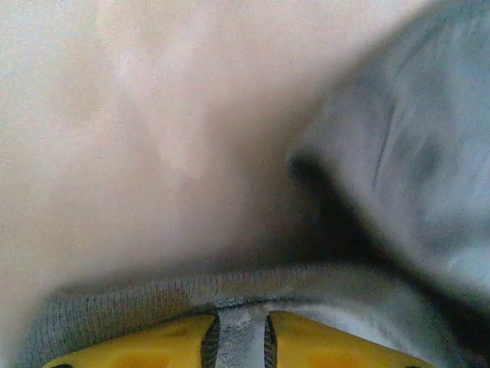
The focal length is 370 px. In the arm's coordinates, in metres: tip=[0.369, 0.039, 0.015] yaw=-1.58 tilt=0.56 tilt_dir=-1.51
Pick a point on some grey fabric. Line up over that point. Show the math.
Grey fabric: at (238, 341)
Where the gripper would land: (237, 328)
Offset right in the image ≈ -0.002 m
Offset up in the image ≈ -0.001 m
Image right, in the arm's axes = (cos(yaw), sin(yaw)) = (cos(-1.58), sin(-1.58)) = (-0.009, -1.000)
Image up, in the arm's axes = (-sin(yaw), cos(yaw)) = (1.000, -0.009)
Move = offset right · image right + offset up · image up = -0.002 · (-0.009, -1.000) + (-0.001) · (1.000, -0.009) = (-0.001, 0.002) m
Target = tip + move = (0.369, 0.039) + (-0.001, 0.002) = (0.368, 0.041) m
Distance to move = √((-0.001)² + 0.002²) = 0.002 m
Lined up before the move (within 0.02 m)? 0.002 < 0.02, so yes
